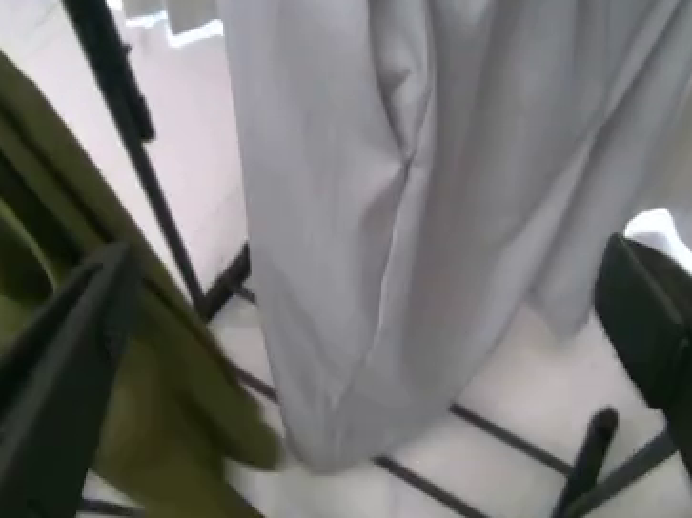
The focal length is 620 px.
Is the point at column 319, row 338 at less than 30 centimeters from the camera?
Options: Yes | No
No
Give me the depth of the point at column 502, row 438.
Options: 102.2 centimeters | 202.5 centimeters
102.2 centimeters
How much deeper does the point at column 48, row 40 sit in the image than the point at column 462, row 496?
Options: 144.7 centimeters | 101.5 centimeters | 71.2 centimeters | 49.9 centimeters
71.2 centimeters
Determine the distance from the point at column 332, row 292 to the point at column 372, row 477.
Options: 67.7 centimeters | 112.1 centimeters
67.7 centimeters
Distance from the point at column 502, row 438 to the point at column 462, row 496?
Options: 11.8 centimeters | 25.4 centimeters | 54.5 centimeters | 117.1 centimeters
11.8 centimeters
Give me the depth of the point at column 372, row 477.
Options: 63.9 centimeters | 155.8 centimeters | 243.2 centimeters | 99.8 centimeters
99.8 centimeters
